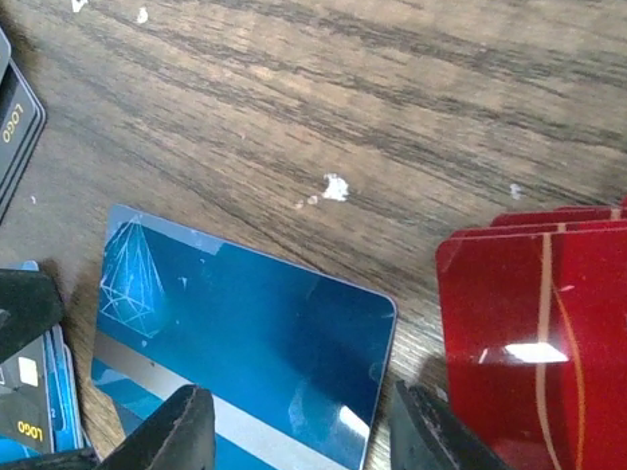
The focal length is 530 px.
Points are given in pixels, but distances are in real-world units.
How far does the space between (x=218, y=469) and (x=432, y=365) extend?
63 mm

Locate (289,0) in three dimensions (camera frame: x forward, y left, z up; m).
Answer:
(0.103, 0.005, 0.047)

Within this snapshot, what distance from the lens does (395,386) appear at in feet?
0.32

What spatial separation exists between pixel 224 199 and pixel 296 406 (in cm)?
4.8

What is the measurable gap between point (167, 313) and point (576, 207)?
9.5 cm

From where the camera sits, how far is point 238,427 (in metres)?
0.12

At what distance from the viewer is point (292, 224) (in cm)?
10.9

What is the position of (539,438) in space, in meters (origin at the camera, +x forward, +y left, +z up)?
(0.082, -0.035, -0.031)

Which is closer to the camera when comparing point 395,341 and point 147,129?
point 395,341

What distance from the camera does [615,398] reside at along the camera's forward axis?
0.07 metres

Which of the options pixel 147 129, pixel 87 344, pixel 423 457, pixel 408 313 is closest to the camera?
pixel 423 457

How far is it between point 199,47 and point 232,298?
0.189ft

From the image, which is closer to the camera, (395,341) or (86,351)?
(395,341)

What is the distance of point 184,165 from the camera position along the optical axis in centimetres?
12.4

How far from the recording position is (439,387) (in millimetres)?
96

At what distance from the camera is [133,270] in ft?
0.45

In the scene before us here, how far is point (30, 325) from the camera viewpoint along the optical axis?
15.0cm

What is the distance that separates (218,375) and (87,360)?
58mm

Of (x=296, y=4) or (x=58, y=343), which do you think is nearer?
(x=296, y=4)

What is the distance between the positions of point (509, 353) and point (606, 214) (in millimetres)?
26

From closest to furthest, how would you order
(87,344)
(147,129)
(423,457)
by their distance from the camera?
1. (423,457)
2. (147,129)
3. (87,344)

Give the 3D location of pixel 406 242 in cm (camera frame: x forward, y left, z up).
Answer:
(9.6, -1.7, -0.1)

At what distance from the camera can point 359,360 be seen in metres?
0.10
